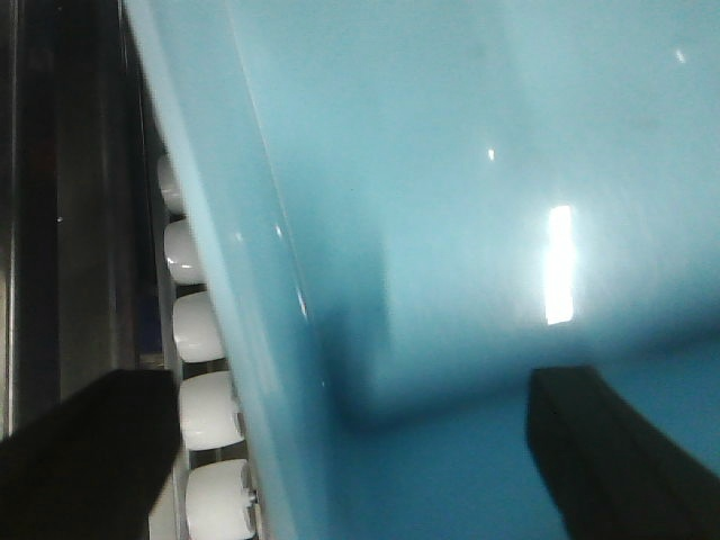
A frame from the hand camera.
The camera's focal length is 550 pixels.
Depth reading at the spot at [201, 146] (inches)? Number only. 5.6
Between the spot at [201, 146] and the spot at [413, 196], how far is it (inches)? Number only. 4.0
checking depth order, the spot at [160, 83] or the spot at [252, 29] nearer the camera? spot at [160, 83]
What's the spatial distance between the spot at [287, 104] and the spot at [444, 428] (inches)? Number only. 5.6
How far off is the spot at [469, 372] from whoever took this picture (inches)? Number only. 8.7
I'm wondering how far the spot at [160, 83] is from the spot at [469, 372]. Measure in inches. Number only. 6.1
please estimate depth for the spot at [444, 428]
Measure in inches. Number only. 8.6
